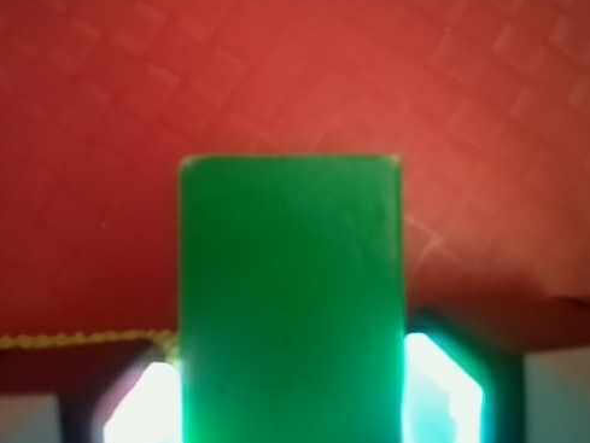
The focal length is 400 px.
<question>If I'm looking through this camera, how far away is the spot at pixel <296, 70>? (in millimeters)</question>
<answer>75mm or so.</answer>
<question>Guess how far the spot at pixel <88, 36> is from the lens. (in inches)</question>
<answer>Around 2.9in.</answer>
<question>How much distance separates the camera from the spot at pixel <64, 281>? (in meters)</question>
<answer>That's 0.071m.</answer>
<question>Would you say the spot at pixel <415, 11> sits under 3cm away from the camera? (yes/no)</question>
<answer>No.</answer>
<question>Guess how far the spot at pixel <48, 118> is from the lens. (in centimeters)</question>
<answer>That's 7.2cm.</answer>
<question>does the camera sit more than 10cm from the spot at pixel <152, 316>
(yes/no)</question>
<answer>No.</answer>
